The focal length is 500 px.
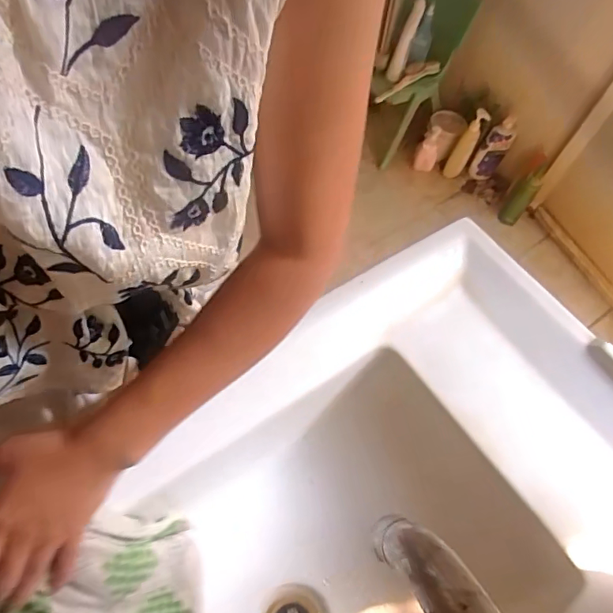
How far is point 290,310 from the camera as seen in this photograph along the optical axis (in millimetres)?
339

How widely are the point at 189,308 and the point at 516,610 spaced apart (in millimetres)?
400

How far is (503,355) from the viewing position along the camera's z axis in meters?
0.524

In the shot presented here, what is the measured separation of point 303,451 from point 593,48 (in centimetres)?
132.8

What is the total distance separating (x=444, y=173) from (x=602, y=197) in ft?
1.750

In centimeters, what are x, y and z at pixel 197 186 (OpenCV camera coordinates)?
(-5.2, -5.8, 24.1)

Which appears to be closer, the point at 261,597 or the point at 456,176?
the point at 261,597

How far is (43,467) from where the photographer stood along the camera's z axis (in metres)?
0.334

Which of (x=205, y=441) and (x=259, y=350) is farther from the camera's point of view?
(x=205, y=441)

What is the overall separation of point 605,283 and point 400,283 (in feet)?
4.225

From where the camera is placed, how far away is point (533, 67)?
4.739ft

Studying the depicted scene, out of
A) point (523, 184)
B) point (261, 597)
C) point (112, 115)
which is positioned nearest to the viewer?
point (112, 115)

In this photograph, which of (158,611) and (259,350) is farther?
(158,611)

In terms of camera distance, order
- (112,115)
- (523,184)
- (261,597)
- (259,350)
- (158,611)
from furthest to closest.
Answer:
1. (523,184)
2. (261,597)
3. (158,611)
4. (259,350)
5. (112,115)

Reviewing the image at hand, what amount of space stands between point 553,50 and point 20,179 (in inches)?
62.03

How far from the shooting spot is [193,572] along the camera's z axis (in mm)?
489

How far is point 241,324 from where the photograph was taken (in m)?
0.329

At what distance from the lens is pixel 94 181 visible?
0.217 meters

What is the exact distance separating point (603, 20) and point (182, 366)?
56.92 inches

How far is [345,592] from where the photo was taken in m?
0.516

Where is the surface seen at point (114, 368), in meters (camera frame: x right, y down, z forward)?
(-0.176, 0.057, 0.457)

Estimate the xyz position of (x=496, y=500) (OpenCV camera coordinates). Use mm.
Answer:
(180, 184, 474)

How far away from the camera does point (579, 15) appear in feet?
4.272
